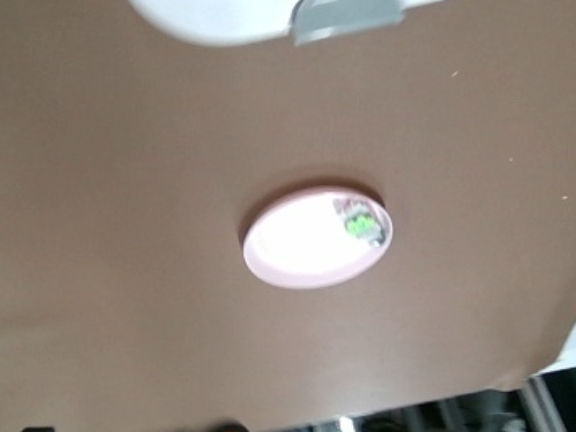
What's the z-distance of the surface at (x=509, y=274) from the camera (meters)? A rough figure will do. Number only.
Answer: 0.92
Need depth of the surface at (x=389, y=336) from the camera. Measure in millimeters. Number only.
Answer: 1004
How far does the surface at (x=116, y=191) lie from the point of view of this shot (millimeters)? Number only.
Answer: 652
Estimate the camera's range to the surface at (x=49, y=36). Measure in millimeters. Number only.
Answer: 504
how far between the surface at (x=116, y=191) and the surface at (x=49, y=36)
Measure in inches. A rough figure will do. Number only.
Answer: 8
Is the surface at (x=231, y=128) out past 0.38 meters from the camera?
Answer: Yes.
